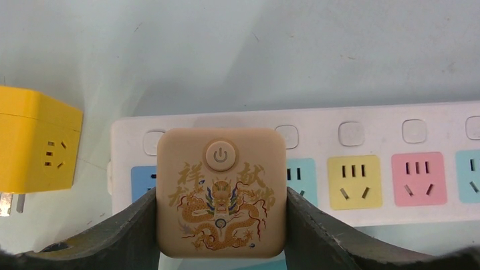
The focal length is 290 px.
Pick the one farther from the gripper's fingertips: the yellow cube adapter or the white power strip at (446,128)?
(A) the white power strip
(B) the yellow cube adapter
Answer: (A)
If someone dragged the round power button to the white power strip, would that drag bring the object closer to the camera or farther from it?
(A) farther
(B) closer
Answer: (A)
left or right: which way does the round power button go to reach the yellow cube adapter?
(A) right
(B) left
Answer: (B)
